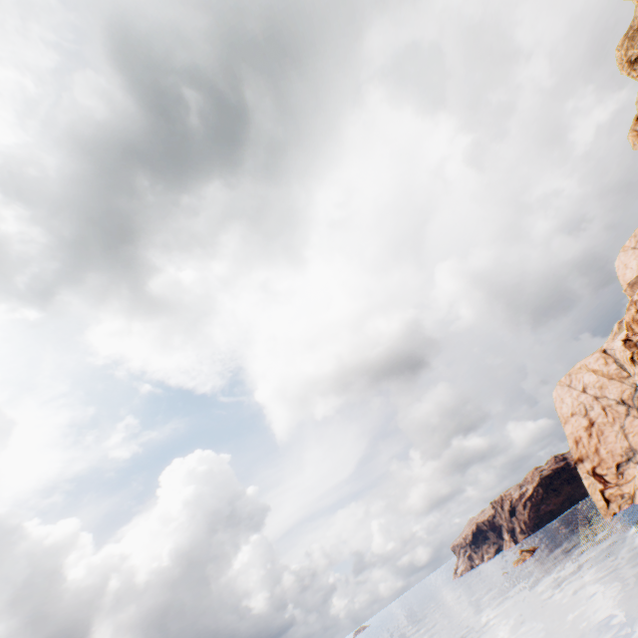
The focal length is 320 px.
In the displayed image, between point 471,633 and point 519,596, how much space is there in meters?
11.3

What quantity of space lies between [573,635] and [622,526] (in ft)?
116

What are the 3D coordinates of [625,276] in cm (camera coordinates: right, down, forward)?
(7663, -1059, 7975)

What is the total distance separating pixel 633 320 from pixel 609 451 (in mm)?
37666

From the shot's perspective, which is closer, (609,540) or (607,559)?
(607,559)

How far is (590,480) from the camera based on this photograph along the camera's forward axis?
252ft

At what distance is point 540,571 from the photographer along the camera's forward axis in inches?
2584

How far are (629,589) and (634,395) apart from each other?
2216 inches

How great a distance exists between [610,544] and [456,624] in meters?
41.7

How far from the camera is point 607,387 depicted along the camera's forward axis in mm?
79500

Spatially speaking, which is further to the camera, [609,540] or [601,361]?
[601,361]

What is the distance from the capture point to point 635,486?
65938 mm

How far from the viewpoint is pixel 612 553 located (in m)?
48.1

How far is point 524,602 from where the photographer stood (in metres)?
54.5

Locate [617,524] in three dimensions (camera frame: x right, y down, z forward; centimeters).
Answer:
(5595, 3858, 5978)

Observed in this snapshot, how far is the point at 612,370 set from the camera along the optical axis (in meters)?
77.5

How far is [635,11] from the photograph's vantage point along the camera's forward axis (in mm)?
27203

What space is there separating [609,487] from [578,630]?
53474mm

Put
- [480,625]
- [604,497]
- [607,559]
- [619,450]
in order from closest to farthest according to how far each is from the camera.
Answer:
[607,559], [480,625], [604,497], [619,450]

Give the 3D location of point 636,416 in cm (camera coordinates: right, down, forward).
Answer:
(7316, 2239, 7350)

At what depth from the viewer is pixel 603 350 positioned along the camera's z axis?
79.9m

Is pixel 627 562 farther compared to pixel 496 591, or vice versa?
pixel 496 591

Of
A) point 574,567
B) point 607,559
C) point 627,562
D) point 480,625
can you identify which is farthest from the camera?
point 480,625
